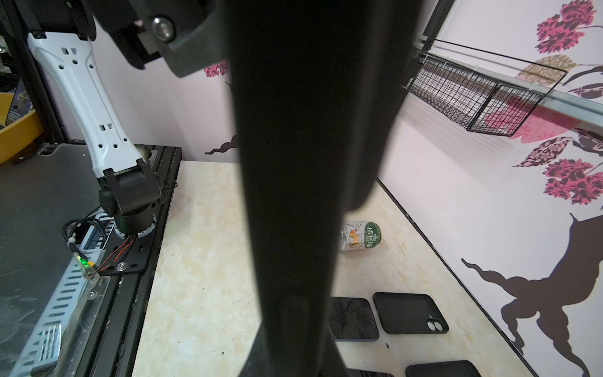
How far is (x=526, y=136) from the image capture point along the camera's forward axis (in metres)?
0.506

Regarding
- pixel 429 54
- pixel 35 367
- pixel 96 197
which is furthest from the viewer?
pixel 429 54

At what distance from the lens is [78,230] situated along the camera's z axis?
40.2cm

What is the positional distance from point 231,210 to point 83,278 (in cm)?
28.3

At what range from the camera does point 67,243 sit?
0.381 meters

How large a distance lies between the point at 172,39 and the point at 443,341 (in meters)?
0.605

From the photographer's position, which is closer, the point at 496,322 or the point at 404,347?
the point at 404,347

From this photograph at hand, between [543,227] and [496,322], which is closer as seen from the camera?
[543,227]

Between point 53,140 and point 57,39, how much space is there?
16.69 inches

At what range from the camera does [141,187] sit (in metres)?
0.362

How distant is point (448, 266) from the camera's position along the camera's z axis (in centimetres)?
64.6

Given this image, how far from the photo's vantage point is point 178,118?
2.099 ft

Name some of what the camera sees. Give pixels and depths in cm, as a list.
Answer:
- phone case [406, 312]: 47.6 cm

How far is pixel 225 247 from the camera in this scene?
1.543ft

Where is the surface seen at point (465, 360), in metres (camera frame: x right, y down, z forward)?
(0.306, 0.301, 0.433)

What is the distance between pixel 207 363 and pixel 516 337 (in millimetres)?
653

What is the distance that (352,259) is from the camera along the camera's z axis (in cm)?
54.3

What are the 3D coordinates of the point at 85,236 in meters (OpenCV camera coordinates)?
(-0.418, 0.087, 0.403)
